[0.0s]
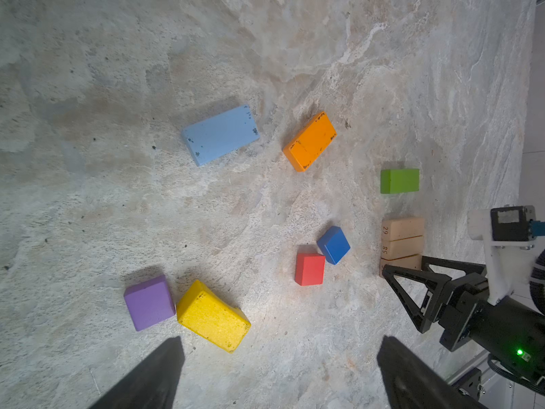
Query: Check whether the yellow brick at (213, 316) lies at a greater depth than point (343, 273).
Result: No
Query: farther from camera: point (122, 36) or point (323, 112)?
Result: That's point (323, 112).
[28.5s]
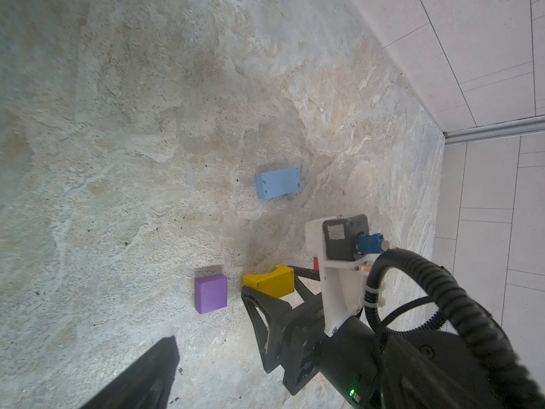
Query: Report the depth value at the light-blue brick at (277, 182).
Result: 278 mm.
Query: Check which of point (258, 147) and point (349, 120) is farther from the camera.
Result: Point (349, 120) is further away.
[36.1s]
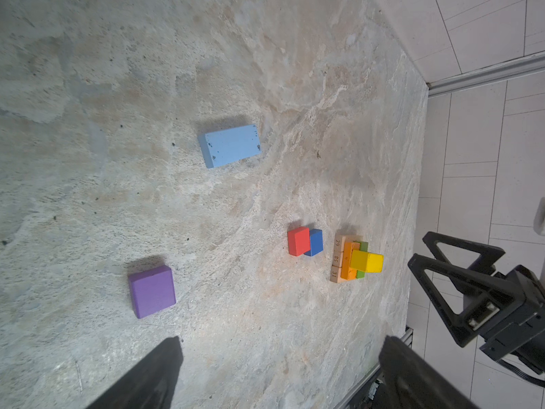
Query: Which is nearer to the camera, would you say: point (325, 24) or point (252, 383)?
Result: Looks like point (252, 383).
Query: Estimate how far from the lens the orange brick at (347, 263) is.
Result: 370 mm.
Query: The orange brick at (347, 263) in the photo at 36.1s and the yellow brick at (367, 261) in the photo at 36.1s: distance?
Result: Around 34 mm.
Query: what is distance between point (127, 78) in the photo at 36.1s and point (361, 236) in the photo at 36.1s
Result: About 415 mm.
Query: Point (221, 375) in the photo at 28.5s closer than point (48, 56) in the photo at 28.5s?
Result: No
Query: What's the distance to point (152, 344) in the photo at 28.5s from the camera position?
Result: 208 mm.
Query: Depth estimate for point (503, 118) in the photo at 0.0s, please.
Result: Estimated at 440 mm.
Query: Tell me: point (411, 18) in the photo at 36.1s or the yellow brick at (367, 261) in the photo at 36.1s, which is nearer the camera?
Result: The yellow brick at (367, 261) in the photo at 36.1s, by the look of it.
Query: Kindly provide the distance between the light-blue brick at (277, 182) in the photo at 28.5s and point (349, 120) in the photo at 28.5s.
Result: It's about 202 mm.
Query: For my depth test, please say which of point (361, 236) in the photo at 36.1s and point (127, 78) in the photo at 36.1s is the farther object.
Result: Point (361, 236) in the photo at 36.1s, by depth.
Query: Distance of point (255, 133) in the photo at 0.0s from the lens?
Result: 211 mm.
